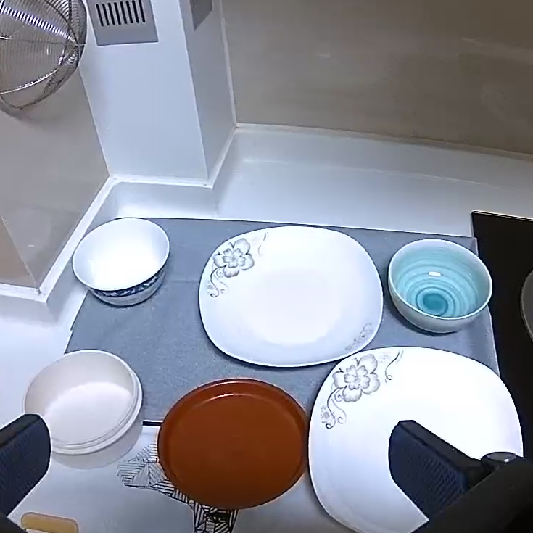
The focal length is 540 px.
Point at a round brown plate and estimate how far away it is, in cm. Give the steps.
Position in the image: (233, 440)
Opposite edges: (157, 444), (306, 444)
Apparent size = 306 - 157 = 149 px
Actual size ≈ 14.6 cm
Distance from the camera = focal length × actual size / apparent size = 540 × 14.6 / 149 = 52.9 cm
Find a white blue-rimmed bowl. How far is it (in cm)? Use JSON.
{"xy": [121, 260], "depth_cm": 65.5}
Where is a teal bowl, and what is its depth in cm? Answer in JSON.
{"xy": [440, 284], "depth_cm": 62.4}
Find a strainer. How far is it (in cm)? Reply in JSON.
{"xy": [36, 34], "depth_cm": 46.9}
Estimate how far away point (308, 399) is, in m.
0.547
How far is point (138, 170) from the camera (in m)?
0.751
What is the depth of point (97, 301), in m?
0.675
